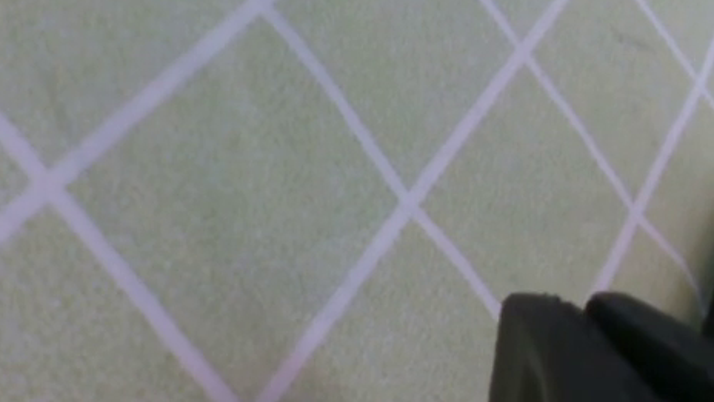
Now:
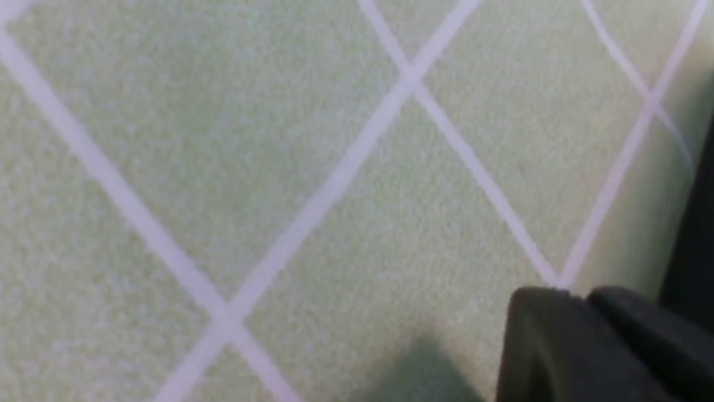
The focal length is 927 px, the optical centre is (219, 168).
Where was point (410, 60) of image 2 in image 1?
[408, 189]
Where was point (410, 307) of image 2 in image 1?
out of view
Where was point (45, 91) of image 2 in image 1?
[95, 238]
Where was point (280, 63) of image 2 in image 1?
[292, 200]
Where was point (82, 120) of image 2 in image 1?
[125, 261]
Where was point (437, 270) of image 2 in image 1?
[436, 375]
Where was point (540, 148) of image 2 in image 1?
[531, 260]
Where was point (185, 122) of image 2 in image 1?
[211, 256]
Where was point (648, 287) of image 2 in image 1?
hidden
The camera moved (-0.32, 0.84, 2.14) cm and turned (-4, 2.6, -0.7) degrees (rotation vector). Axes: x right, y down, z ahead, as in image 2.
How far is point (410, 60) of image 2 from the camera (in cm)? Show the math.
Match in image 1: (408, 189)
Lens distortion: small
Without the rotation = (408, 189) rotated by (4, -2.6, 0.7) degrees = (365, 126)
Parallax in y = 126 − 60 = 66 px
Pixels from centre = 126 − 168 = -42 px
Depth = (focal length × move down − pixels from centre × move ahead) / parallax = (927 × 0.84 − (-42) × 2.14) / 66 = (778.68 − (-89.88)) / 66 = 868.56 / 66 = 13.2 cm
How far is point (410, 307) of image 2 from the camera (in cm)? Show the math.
Match in image 1: out of view, so can't triangulate
Depth ≈ 12.2 cm
